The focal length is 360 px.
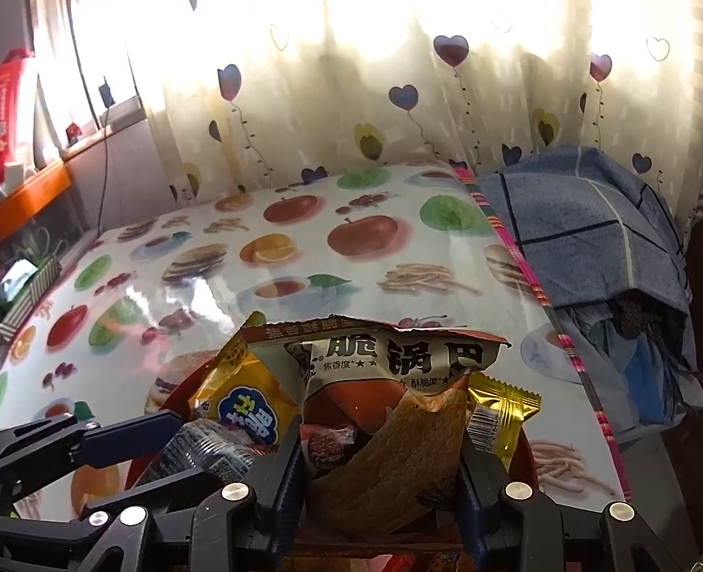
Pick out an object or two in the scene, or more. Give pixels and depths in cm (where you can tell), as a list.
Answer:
- brown-and-silver crispy rice packet (393, 400): 8.7 cm
- blue checked blanket (578, 227): 43.9 cm
- window ledge (106, 135)
- yellow packet (249, 406): 16.8 cm

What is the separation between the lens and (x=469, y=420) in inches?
5.42

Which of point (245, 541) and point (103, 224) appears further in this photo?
point (103, 224)

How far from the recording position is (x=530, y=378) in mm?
222

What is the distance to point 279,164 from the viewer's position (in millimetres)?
599

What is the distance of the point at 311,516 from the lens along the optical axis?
8.5cm

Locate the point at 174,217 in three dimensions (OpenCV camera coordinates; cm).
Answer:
(-32.4, -13.2, 59.0)

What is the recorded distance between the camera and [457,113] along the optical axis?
1.835 ft

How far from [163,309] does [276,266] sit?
141 mm

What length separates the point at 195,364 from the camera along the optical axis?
288 mm

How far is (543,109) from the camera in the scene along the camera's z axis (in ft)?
1.740

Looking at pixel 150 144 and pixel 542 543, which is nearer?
pixel 542 543

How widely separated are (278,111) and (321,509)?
0.572m

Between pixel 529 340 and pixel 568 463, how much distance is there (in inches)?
4.08

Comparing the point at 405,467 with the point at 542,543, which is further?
the point at 405,467

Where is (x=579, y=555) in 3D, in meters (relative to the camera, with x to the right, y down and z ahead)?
(0.051, 0.059, 0.050)

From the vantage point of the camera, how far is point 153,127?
0.578 metres

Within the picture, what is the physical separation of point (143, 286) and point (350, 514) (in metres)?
0.442
